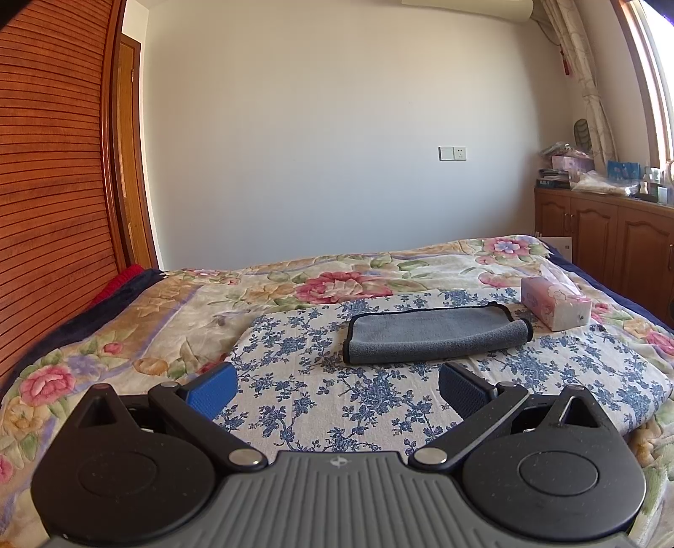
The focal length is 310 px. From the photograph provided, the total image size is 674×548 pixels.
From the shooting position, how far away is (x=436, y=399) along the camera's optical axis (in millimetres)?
343

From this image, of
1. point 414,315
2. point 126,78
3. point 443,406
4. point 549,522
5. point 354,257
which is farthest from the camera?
point 126,78

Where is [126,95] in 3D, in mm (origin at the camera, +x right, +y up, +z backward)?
(-1314, 1209, -1303)

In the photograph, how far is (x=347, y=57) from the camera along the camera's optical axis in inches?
56.25

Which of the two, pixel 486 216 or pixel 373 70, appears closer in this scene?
pixel 373 70

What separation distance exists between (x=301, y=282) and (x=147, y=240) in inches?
53.30

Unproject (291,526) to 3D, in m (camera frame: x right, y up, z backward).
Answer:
(-0.008, -0.040, -0.042)

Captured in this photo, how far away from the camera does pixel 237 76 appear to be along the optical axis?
145.0 centimetres

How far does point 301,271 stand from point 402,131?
112.6 centimetres

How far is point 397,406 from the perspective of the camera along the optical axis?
0.34m

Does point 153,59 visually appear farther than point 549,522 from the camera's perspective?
Yes

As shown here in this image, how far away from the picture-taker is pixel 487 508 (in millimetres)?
43

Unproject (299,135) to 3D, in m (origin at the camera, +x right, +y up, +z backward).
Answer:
(-0.229, 0.877, -1.592)

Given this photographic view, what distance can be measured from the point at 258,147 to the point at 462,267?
4.351 ft

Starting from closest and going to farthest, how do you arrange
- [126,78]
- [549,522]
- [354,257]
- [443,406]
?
[549,522] < [443,406] < [354,257] < [126,78]

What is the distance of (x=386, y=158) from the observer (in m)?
1.64

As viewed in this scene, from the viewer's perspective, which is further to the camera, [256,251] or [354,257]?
[256,251]

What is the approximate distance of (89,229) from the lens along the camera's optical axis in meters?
0.68

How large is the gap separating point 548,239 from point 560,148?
565 mm

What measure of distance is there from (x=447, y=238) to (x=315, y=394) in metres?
1.61

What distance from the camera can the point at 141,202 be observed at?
1.60 metres

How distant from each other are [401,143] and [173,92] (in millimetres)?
1450

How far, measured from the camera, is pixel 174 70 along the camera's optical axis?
4.601 ft
